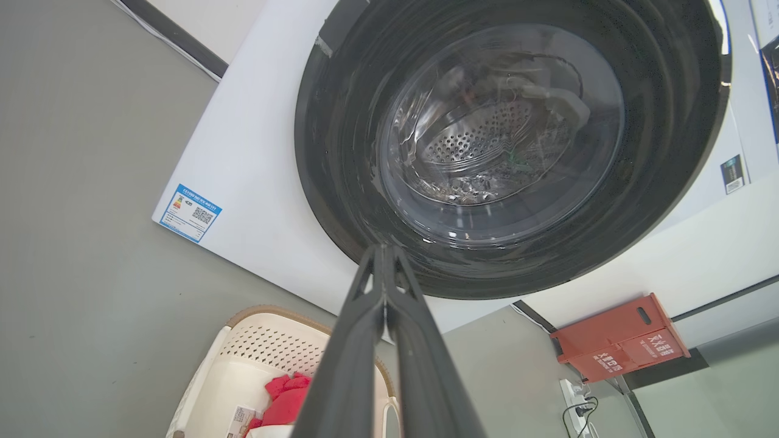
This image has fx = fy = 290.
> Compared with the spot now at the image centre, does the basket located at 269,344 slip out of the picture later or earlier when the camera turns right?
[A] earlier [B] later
[A] earlier
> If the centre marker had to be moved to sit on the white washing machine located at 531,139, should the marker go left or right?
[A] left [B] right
[B] right
